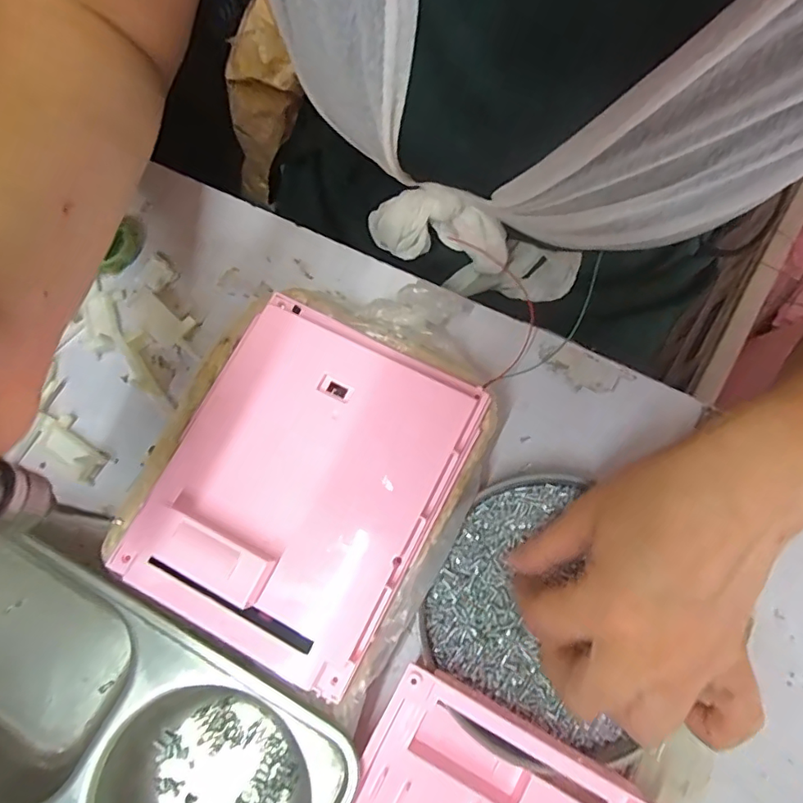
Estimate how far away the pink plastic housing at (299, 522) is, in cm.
25.7
